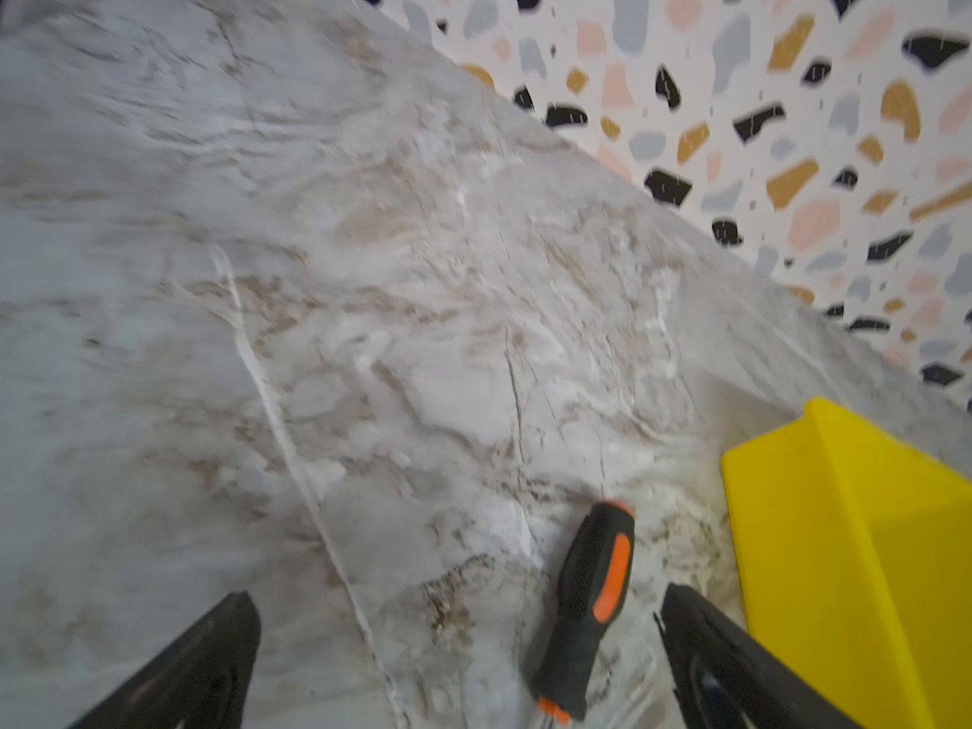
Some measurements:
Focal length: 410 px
- Compute the distance along the gripper's forward axis from the finger tips to the bin at x=865, y=568. Roughly is fine. Tell me briefly.
- 0.08m forward.
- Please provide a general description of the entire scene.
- A tool with a black and orange handle lies on a grey and brown marbled surface, beside a bright yellow open container at the right edge. A white surface with a terrazzo-style pattern of multicoloured chips fills the upper right. Dark, blurred gripper fingers are visible along the lower edge of the view.
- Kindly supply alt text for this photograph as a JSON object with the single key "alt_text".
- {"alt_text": "A black and orange handled tool on a marbled surface next to a yellow container, viewed between two dark gripper fingers."}
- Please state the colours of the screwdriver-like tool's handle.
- Black with orange accents
